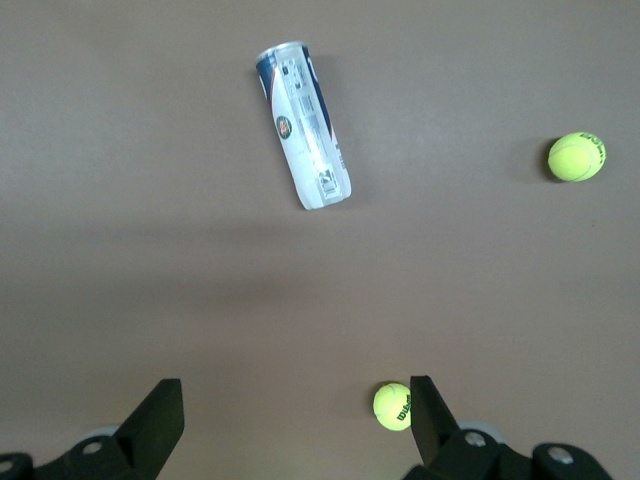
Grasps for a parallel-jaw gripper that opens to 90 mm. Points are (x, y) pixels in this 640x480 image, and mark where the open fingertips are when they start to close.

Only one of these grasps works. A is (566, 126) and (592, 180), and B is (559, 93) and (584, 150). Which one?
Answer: A

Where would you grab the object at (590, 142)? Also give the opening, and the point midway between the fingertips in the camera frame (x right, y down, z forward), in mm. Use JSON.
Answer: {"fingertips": [[570, 188], [573, 126]], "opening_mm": 85, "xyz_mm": [352, -118, 541]}

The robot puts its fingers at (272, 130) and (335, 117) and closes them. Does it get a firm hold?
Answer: Yes

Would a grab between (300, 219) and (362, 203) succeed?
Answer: No

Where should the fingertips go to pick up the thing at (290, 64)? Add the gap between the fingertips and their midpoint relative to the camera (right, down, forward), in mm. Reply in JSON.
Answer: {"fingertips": [[273, 140], [336, 119]], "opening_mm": 90, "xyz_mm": [-24, -152, 527]}

